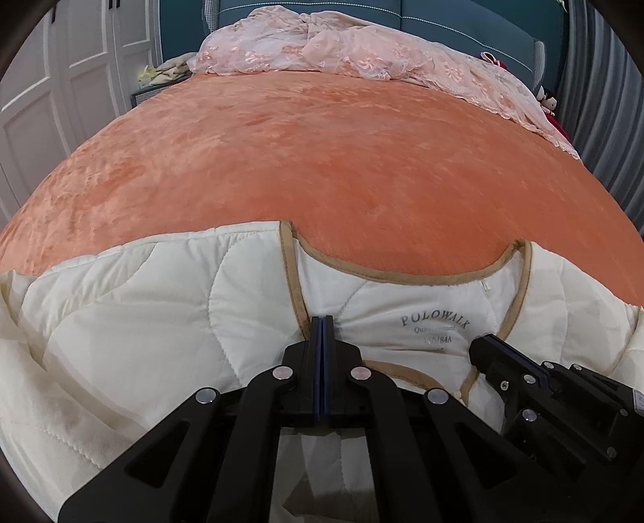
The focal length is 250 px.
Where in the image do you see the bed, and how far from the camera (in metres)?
[322, 153], 0.202 metres

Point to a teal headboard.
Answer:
(462, 20)

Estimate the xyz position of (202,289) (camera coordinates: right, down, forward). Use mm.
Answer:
(-55, 13, 105)

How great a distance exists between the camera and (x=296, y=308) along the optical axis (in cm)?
10.5

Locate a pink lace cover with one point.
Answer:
[362, 56]

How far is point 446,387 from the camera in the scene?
0.284ft

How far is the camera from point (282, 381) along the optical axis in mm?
68

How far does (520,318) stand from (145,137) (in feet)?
1.399

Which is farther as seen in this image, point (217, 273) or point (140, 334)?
point (217, 273)

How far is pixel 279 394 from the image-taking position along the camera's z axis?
6.5 cm

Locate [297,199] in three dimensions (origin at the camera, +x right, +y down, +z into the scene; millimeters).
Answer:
(-16, -40, 157)

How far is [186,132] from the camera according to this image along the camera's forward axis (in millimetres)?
238

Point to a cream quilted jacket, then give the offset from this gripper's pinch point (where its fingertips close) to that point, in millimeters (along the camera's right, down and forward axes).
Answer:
(133, 322), offset (-87, -7, -43)

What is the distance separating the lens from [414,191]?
0.173 m

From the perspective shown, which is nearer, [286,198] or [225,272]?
[225,272]

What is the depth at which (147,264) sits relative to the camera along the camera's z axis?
0.109 metres

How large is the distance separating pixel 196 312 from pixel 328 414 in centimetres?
7.1

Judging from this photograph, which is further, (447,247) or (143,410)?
(447,247)

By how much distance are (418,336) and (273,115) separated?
0.295 meters

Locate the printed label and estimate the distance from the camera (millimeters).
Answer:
[435,326], 103 millimeters

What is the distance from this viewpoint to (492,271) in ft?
0.407

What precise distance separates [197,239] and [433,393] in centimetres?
12.6
